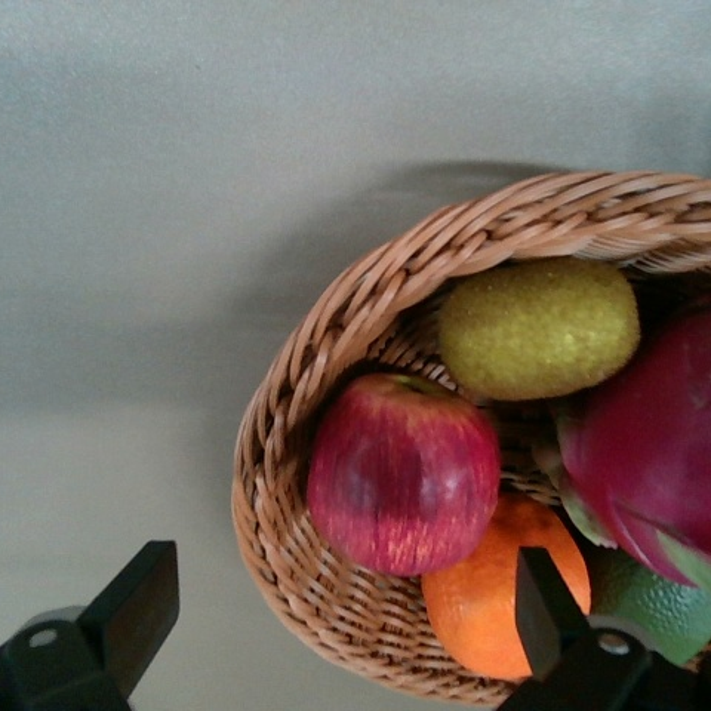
Q1. Scanning the photo from its right edge to its left, does the centre come before or after the kiwi?
A. before
B. after
A1. B.

Q2. If I crop a thin strip at a time from the left side, which of the red apple or the kiwi stays in the picture longer?
A. the kiwi
B. the red apple
A2. A.

Q3. In the camera view, which side of the orange fruit at pixel column 498, row 602, left or right, faces toward the gripper?
A. left
B. right
A3. A.

